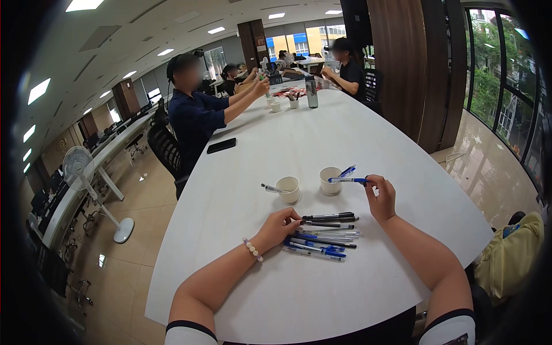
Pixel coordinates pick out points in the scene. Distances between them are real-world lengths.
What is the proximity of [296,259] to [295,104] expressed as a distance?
978 mm

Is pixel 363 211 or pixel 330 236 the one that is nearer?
pixel 330 236

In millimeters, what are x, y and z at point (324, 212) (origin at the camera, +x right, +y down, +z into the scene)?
(102, 136, 440)

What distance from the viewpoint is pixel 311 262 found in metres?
0.333

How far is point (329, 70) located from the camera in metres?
1.334

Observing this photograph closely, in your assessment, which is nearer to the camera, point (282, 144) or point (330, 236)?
point (330, 236)

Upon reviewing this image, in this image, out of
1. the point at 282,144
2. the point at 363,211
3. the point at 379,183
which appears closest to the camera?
the point at 379,183

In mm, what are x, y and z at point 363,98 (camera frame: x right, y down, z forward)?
(779, -607, 1563)

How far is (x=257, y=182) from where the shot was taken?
585 mm

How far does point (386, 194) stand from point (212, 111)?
0.897m

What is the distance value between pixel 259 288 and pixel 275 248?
0.354 ft

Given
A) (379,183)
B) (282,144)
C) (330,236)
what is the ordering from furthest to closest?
1. (282,144)
2. (330,236)
3. (379,183)

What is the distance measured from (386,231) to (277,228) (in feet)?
0.824

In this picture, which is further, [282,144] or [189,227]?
[282,144]

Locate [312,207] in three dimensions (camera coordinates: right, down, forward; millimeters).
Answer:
(75, 128, 463)

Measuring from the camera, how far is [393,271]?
0.262 metres

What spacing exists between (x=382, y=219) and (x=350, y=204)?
11.5 cm

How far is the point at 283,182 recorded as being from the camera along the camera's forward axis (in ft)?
1.671

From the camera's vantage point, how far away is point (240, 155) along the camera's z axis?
29.43 inches

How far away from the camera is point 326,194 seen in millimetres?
494

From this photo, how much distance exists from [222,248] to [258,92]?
84.4 cm

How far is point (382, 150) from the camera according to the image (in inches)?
22.17

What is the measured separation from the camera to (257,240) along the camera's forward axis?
0.344 meters
